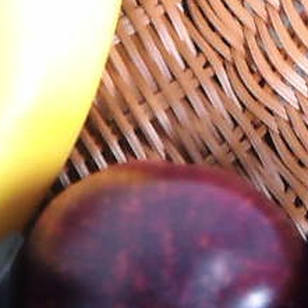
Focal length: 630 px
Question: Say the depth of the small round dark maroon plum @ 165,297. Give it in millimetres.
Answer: Around 99 millimeters.

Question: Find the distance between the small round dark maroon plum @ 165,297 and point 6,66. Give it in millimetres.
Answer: Around 53 millimeters.

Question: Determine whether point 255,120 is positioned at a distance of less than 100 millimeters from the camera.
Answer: No.

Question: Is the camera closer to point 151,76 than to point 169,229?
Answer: No.

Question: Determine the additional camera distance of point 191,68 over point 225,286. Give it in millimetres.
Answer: Around 76 millimeters.

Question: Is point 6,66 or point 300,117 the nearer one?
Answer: Point 6,66.

